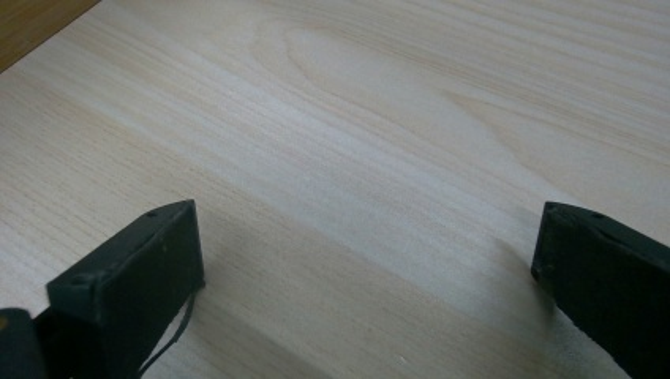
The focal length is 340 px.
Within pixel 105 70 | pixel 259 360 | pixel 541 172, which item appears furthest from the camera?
pixel 105 70

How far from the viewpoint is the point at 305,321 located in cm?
10.0

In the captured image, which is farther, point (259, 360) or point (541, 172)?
point (541, 172)

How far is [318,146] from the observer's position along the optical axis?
0.13m

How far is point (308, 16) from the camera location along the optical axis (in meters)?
0.16

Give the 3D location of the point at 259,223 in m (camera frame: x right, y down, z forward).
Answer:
(-0.025, 0.011, 0.114)

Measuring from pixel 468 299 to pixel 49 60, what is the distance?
194 millimetres

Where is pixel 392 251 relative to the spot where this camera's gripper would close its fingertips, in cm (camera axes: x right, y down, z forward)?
(1.0, 1.3, -0.4)

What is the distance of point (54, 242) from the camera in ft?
0.36

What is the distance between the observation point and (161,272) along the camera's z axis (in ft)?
0.23

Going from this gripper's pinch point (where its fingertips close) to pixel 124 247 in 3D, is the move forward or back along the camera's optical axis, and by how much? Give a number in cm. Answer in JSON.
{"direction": "back", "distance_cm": 4.9}

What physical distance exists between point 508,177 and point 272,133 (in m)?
0.09

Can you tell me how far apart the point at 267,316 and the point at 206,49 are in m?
0.12

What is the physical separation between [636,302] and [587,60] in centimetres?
11.6

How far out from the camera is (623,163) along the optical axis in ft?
0.39

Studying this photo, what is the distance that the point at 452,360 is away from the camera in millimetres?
94

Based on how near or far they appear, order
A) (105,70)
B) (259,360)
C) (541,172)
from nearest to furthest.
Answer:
(259,360)
(541,172)
(105,70)

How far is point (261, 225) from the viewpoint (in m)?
0.11

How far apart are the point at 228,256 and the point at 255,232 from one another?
0.036 ft

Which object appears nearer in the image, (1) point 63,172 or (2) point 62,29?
(1) point 63,172

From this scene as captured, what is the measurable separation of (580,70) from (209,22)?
0.16m

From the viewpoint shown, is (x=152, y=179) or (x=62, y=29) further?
(x=62, y=29)

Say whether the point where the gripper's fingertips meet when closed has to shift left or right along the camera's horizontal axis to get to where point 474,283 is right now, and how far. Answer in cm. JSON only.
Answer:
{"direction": "right", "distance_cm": 3.4}

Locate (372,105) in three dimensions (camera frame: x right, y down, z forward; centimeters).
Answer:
(1.5, -3.3, 13.5)

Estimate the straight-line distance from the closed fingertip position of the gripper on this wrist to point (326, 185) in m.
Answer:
0.02

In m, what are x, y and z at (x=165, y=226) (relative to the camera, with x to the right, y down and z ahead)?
(-0.035, 0.008, 0.070)

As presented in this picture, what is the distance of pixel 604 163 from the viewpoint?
119 millimetres
